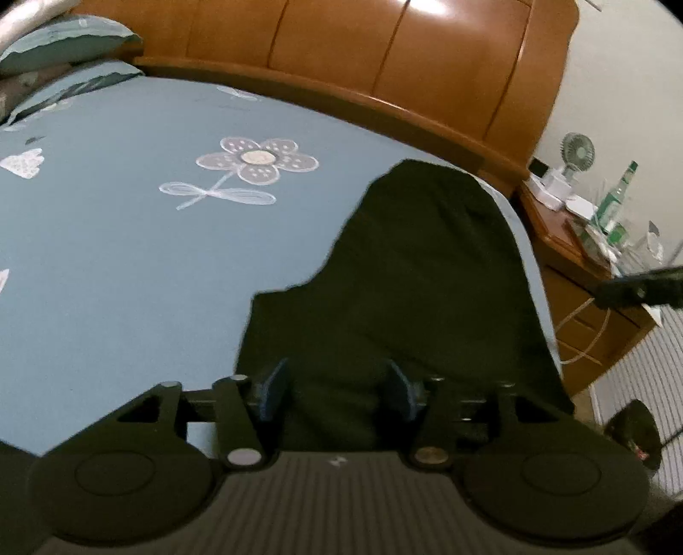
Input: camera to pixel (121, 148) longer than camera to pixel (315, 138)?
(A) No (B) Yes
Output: A
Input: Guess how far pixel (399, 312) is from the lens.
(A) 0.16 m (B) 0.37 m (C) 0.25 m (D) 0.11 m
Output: C
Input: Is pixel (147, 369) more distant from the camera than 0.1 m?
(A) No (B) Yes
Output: B
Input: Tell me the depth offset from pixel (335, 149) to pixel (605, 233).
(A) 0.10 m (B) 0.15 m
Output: A
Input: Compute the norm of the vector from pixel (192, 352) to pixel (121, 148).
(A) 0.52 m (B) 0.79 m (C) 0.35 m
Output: C
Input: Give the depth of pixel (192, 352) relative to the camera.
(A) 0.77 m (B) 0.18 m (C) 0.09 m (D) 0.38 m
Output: B
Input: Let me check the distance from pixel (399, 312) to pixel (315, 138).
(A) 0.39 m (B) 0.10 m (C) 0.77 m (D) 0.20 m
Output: A
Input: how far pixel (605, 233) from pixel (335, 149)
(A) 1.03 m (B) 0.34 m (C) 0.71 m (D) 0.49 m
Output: C
